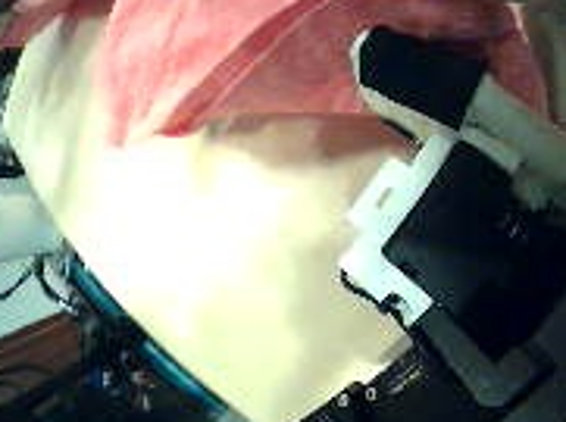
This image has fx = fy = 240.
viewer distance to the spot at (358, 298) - 11.3 centimetres
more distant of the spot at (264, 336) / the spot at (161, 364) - The spot at (161, 364)
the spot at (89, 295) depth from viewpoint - 28.0 centimetres
